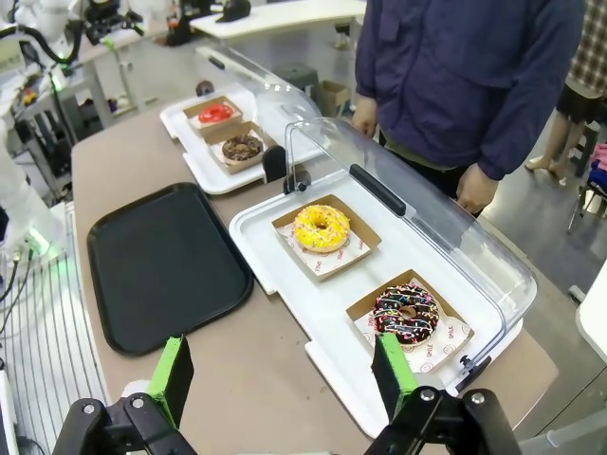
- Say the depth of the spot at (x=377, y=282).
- 51.0 cm, roughly.
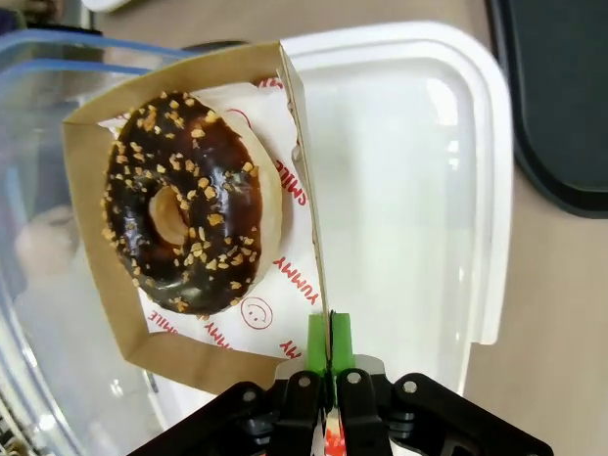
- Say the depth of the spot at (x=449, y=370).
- 21.7 cm, roughly.
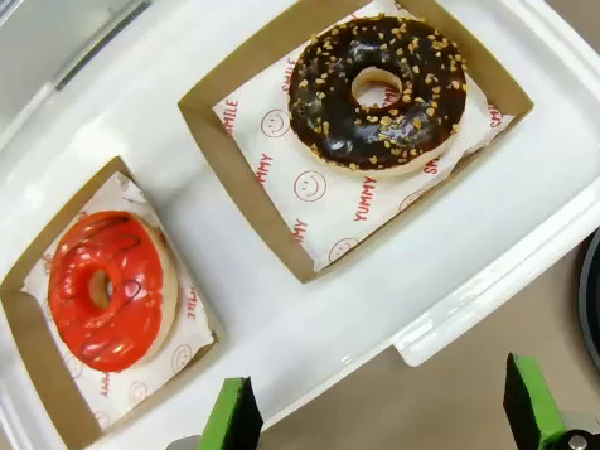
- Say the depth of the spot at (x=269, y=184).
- 25.9 cm, roughly.
